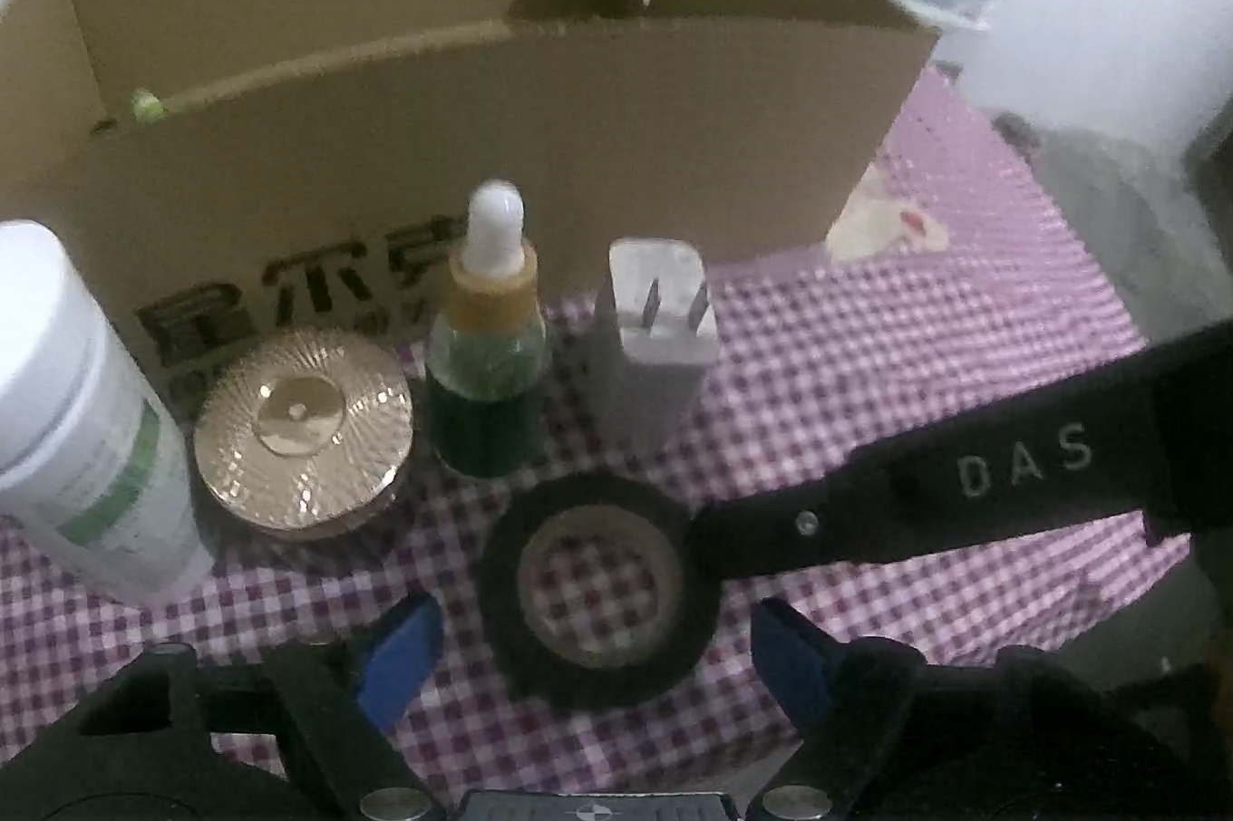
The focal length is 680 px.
the white bottle at x=108, y=462 vs the white plug at x=652, y=335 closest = white bottle
breadth of the dropper bottle at x=486, y=340 (mm) = 26
the gold-lidded jar at x=305, y=429 range from camera (mm) = 150
distance from camera to the dropper bottle at x=486, y=340 (mm) = 144
